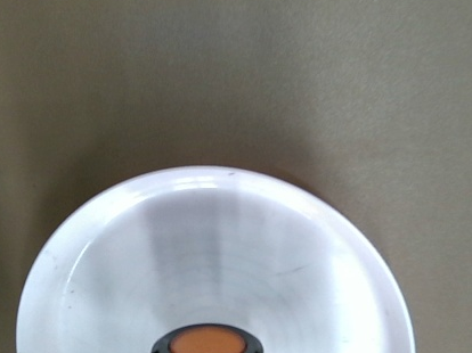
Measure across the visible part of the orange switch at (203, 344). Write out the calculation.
Real size ≈ 2.4 cm
Edges: (170, 344), (245, 344)
Apparent size = 245 - 170 = 75 px
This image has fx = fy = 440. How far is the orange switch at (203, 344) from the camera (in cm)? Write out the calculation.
Depth = focal length * real size / apparent size = 440 * 2.4 / 75 = 14.1 cm
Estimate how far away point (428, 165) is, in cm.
19.4
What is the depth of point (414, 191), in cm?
19.7
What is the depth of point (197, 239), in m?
0.207
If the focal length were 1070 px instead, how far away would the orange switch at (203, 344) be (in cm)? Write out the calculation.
Depth = focal length * real size / apparent size = 1070 * 2.4 / 75 = 34.2 cm
